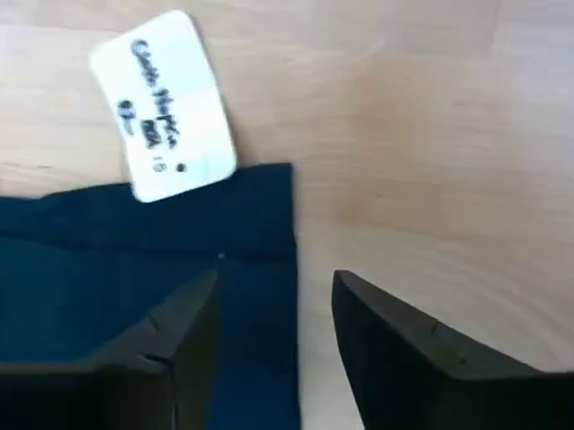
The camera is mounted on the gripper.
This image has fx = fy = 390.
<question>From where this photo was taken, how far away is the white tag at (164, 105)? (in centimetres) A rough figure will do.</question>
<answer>12cm</answer>
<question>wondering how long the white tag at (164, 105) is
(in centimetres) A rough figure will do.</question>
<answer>5cm</answer>
